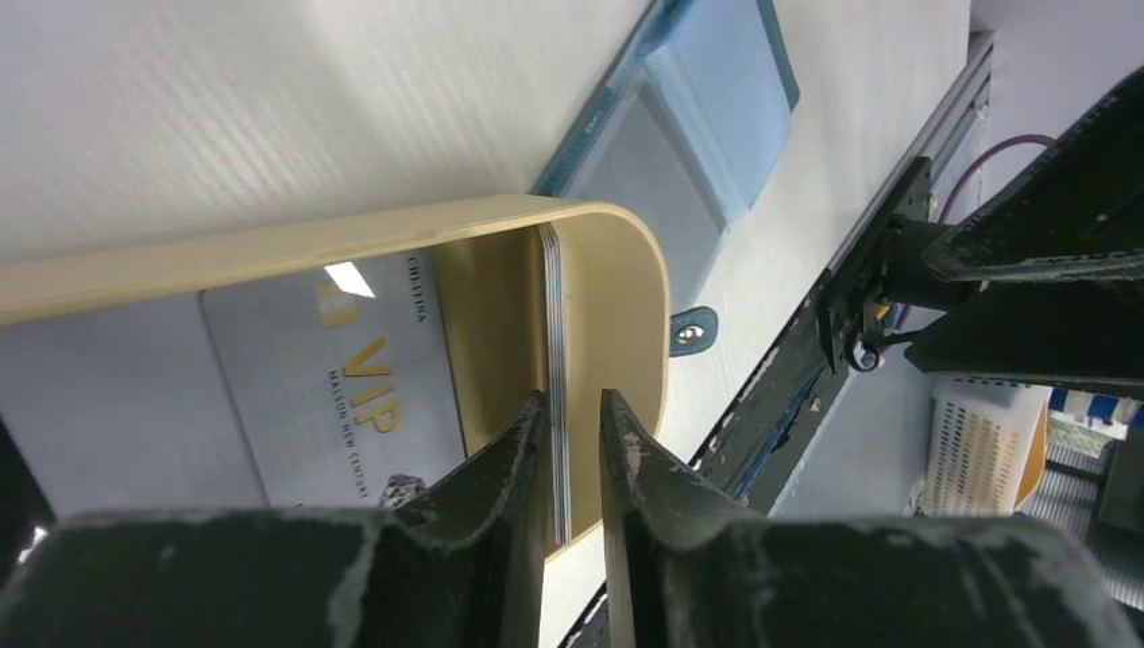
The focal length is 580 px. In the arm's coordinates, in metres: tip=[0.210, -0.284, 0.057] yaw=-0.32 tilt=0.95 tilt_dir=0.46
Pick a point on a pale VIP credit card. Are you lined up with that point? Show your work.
Pale VIP credit card: pixel (327, 336)
Going straight down, the gripper lands at: (495, 368)
Error right in the picture ≈ -0.046 m
Error up in the picture ≈ 0.019 m
Picture right, in the arm's axes = (cos(yaw), sin(yaw)) = (cos(-0.32), sin(-0.32)) = (0.949, -0.315)
Picture up, in the arm's axes = (-sin(yaw), cos(yaw)) = (0.315, 0.949)
Move = error right · picture right + error up · picture up = -0.046 · (0.949, -0.315) + 0.019 · (0.315, 0.949) = (-0.038, 0.033) m
Target = tip + move = (0.210, -0.284) + (-0.038, 0.033) = (0.172, -0.251) m
Distance to move = √((-0.038)² + 0.033²) = 0.050 m
Lined up (within 0.02 m)? 0.050 ≥ 0.02, so no
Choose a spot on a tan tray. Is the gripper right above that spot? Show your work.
Tan tray: pixel (204, 269)
Going straight down, the gripper lands at: (495, 368)
Error right in the picture ≈ -0.074 m
Error up in the picture ≈ 0.042 m
Picture right, in the arm's axes = (cos(yaw), sin(yaw)) = (cos(-0.32), sin(-0.32)) = (0.949, -0.315)
Picture up, in the arm's axes = (-sin(yaw), cos(yaw)) = (0.315, 0.949)
Move = error right · picture right + error up · picture up = -0.074 · (0.949, -0.315) + 0.042 · (0.315, 0.949) = (-0.057, 0.063) m
Target = tip + move = (0.210, -0.284) + (-0.057, 0.063) = (0.153, -0.221) m
Distance to move = √((-0.057)² + 0.063²) = 0.085 m
Lined up (within 0.02 m)? 0.085 ≥ 0.02, so no
